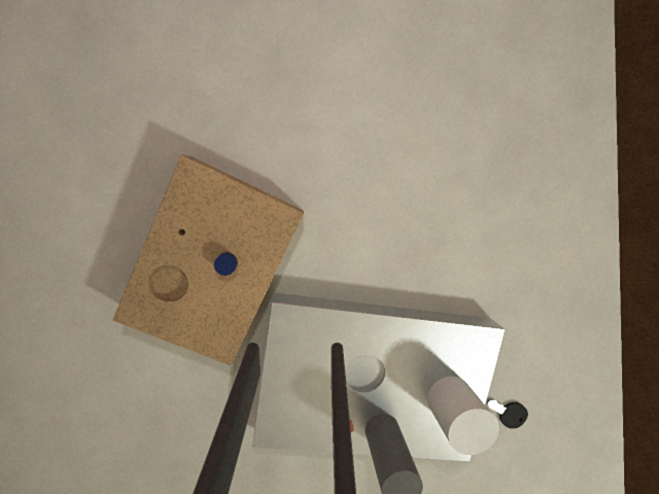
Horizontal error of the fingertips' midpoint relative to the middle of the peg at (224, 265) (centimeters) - 5 cm
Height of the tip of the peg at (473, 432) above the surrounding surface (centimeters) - 4 cm
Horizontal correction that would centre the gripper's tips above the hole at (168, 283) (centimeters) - 9 cm
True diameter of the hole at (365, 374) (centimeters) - 3 cm
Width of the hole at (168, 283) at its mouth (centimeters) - 3 cm
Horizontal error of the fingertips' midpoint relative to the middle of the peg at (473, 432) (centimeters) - 17 cm
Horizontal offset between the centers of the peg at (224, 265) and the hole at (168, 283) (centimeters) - 4 cm
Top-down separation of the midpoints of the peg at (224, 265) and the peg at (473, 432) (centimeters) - 21 cm
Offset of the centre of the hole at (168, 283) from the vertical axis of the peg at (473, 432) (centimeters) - 24 cm
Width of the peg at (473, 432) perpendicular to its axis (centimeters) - 4 cm
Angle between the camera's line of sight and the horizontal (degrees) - 77 degrees
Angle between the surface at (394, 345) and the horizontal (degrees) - 0 degrees
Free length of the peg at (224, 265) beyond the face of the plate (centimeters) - 1 cm
